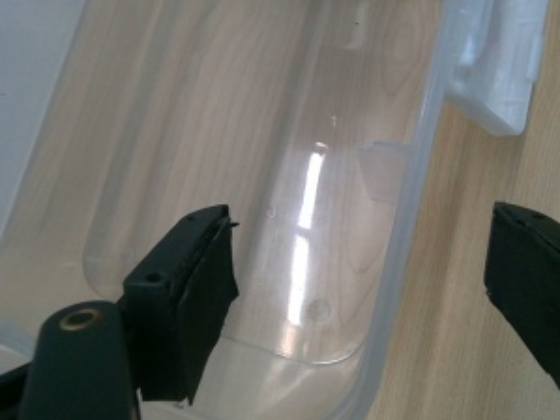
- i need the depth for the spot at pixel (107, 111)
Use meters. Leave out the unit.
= 0.269
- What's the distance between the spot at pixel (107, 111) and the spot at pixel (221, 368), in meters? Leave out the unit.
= 0.173
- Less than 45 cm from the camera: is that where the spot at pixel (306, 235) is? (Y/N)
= Y
